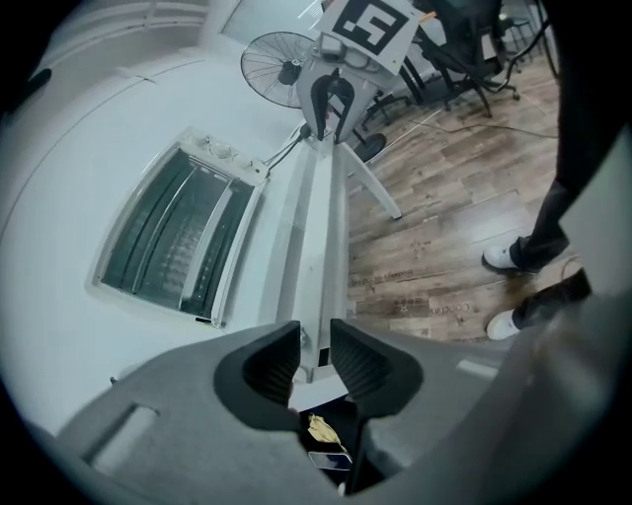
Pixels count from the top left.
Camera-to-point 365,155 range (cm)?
around 128.8 centimetres
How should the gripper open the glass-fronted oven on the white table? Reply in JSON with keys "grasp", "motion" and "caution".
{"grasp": "close the jaws on the door handle", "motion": "pull slowly and follow the arc of the door hinge", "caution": "don't press on the glass, and treat it as hot until checked"}
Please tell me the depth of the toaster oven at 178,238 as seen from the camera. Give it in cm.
around 38.1 centimetres
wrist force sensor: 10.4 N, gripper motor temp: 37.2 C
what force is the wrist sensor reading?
10.4 N
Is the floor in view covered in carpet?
No, it's wood-look planks.
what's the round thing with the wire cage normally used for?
Blowing air to cool a room
